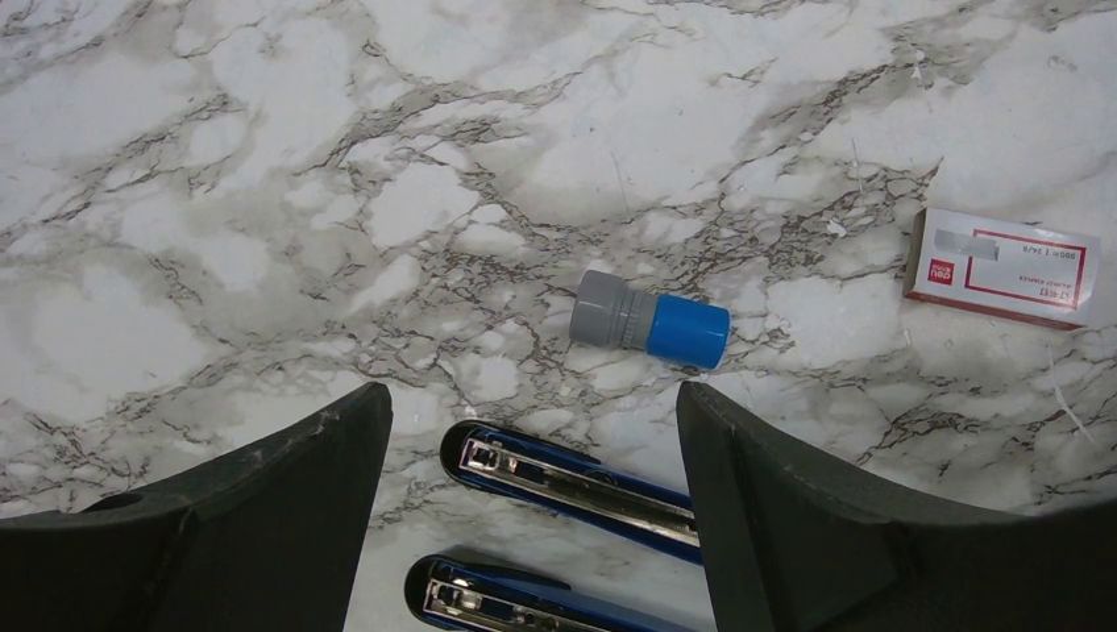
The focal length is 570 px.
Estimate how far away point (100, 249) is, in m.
0.309
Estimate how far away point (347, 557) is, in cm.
11.7
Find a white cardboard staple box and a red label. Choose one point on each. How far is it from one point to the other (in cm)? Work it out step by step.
White cardboard staple box: pixel (991, 266), depth: about 23.9 cm
Red label: pixel (941, 275), depth: about 24.1 cm
Gap across the image: about 2.0 cm
Depth gap = 24.1 - 23.9 = 0.2 cm
Distance = sqrt(gap across the image^2 + depth gap^2) = sqrt(2.0^2 + 0.2^2) = 2.0 cm
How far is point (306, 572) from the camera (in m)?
0.098
